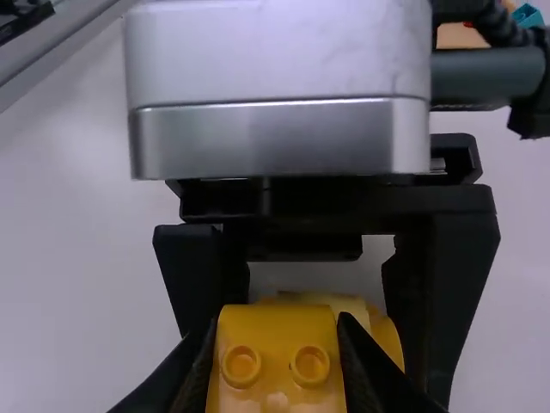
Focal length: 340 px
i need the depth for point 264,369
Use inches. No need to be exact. 3 inches
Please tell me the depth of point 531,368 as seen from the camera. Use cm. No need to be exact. 14 centimetres
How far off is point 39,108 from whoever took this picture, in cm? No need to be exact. 28 centimetres
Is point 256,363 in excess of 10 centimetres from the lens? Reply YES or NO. NO
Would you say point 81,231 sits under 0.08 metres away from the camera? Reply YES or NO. NO
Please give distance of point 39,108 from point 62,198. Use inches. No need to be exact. 5 inches
